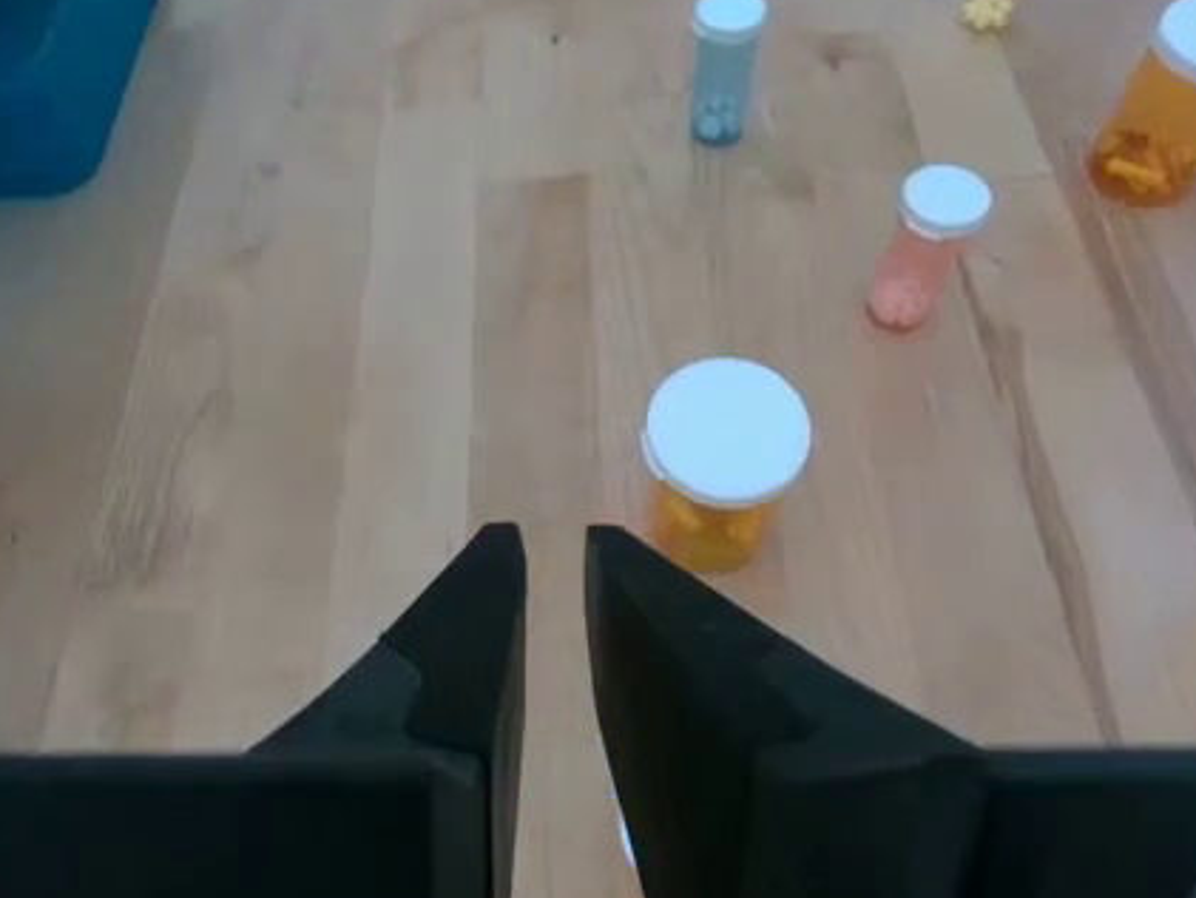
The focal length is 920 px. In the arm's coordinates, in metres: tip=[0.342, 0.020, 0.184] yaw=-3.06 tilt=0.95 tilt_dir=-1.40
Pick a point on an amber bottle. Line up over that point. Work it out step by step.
Amber bottle: at (722, 461)
Where the gripper would land: (590, 842)
Offset right in the picture ≈ 0.043 m
Offset up in the picture ≈ 0.084 m
Picture right, in the arm's axes = (cos(yaw), sin(yaw)) = (cos(-3.06), sin(-3.06)) = (-0.997, -0.082)
Picture up, in the arm's axes = (-sin(yaw), cos(yaw)) = (0.082, -0.997)
Move = offset right × picture right + offset up × picture up = 0.043 × (-0.997, -0.082) + 0.084 × (0.082, -0.997) = (-0.036, -0.087) m
Target = tip + move = (0.342, 0.020) + (-0.036, -0.087) = (0.306, -0.067) m
Length of the move = √((-0.036)² + (-0.087)²) = 0.094 m
Lined up already (within 0.02 m)? 0.094 ≥ 0.02, so no
